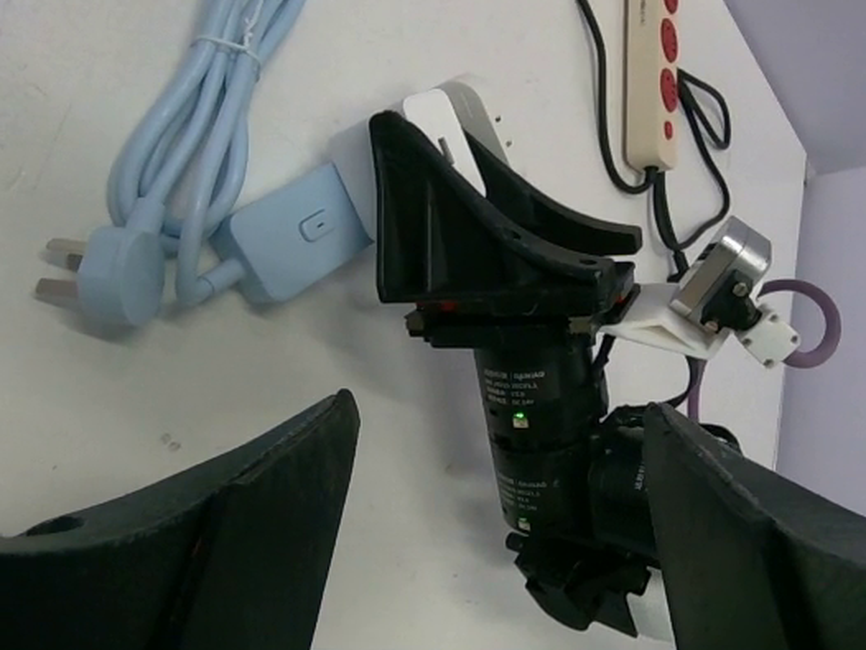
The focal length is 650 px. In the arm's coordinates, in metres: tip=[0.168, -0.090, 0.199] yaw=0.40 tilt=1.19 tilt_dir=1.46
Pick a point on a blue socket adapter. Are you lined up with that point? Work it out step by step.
Blue socket adapter: at (298, 234)
Going straight down, the gripper lands at: (157, 390)
Error right in the picture ≈ 0.046 m
Error up in the picture ≈ 0.071 m
Picture right, in the arm's axes = (cos(yaw), sin(yaw)) = (cos(0.40), sin(0.40)) = (0.921, 0.389)
Picture up, in the arm's axes = (-sin(yaw), cos(yaw)) = (-0.389, 0.921)
Move = error right × picture right + error up × picture up = 0.046 × (0.921, 0.389) + 0.071 × (-0.389, 0.921) = (0.015, 0.083) m
Goal = tip + move = (0.168, -0.090) + (0.015, 0.083) = (0.183, -0.007) m
Distance to move = √(0.015² + 0.083²) = 0.084 m
Lined up (within 0.02 m)? 0.084 ≥ 0.02, so no
